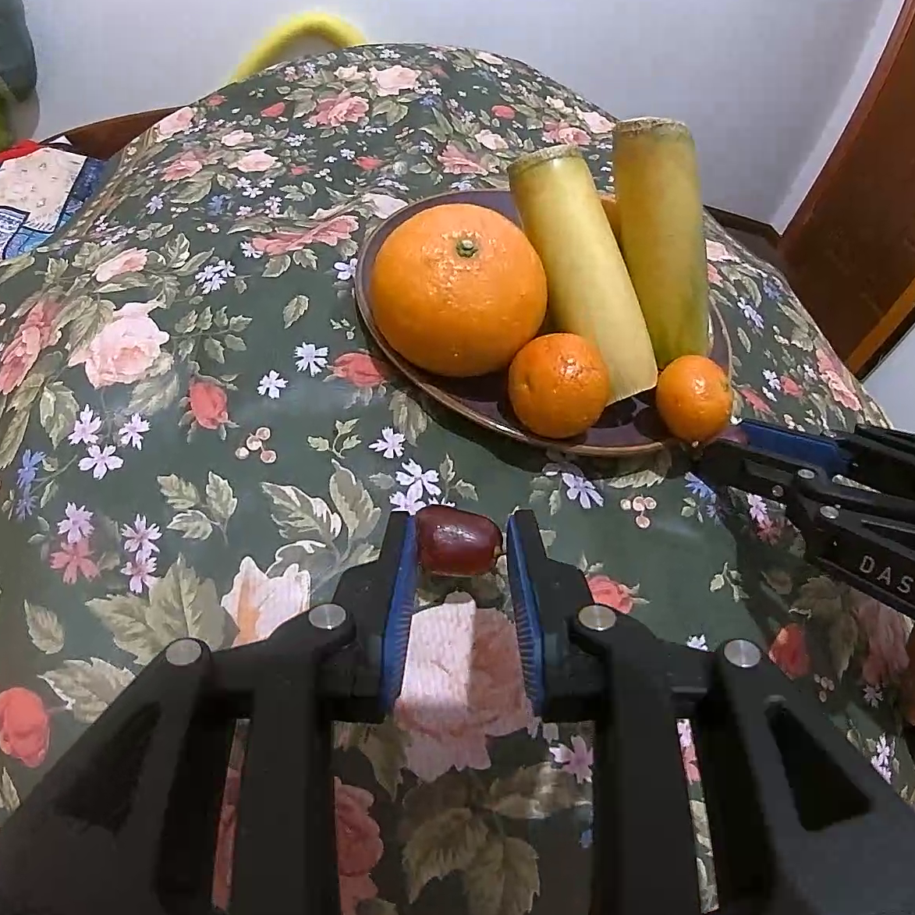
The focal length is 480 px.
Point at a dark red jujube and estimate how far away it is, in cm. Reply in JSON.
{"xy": [455, 547], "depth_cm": 12.3}
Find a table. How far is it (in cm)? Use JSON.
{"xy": [153, 409], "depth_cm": 15.1}
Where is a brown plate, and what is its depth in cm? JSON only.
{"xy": [387, 339], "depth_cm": 17.3}
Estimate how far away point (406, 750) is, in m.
0.105
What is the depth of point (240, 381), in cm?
17.1
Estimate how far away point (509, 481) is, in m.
0.177
